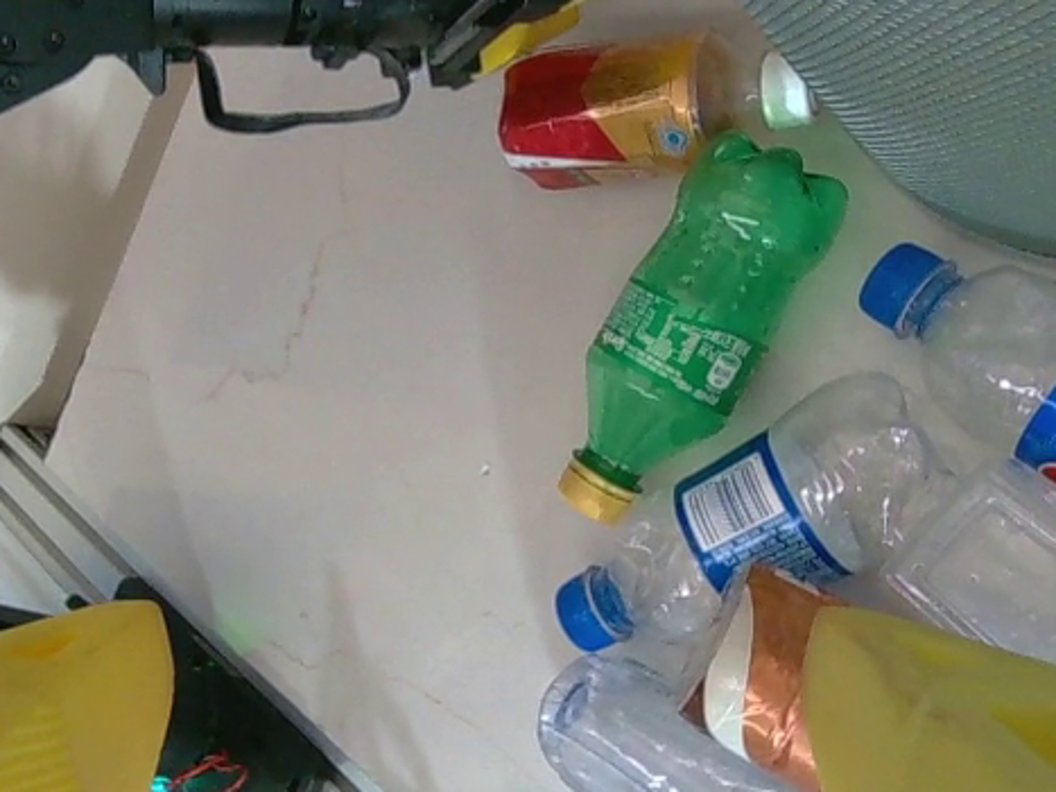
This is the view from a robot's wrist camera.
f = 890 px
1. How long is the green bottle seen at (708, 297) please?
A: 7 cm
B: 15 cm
B: 15 cm
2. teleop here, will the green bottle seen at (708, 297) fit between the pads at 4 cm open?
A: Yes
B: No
B: No
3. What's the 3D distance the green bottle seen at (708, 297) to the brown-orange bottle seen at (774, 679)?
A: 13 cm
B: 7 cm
A: 13 cm
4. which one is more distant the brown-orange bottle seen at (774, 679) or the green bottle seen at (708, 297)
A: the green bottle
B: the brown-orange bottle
A: the green bottle
